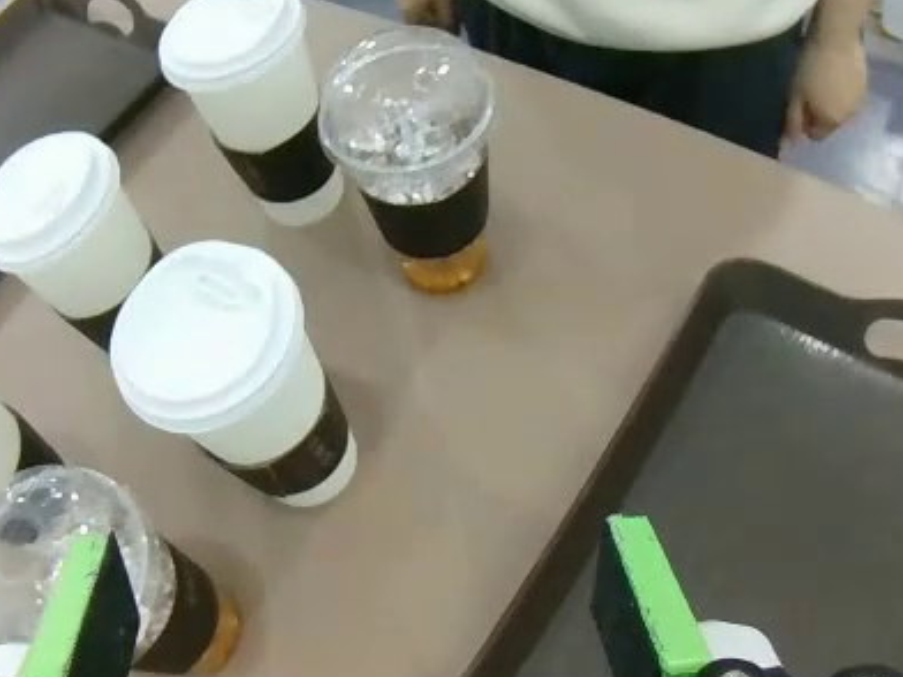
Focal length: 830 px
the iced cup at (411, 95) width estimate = 83 mm
